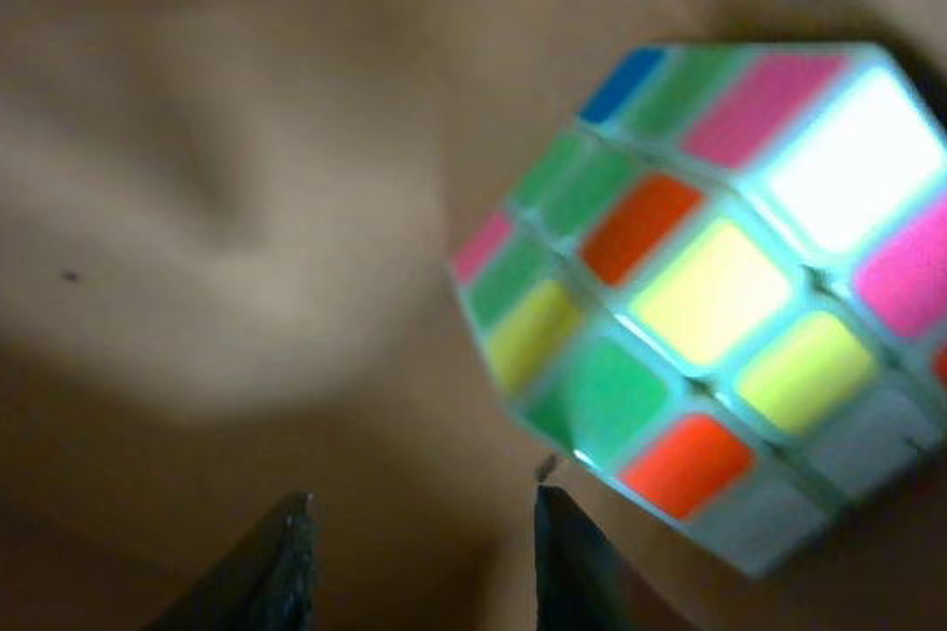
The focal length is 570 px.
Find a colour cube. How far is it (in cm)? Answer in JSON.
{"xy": [714, 272], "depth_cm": 7.0}
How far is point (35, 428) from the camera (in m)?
0.14
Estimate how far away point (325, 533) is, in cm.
15.6
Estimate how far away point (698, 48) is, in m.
0.09
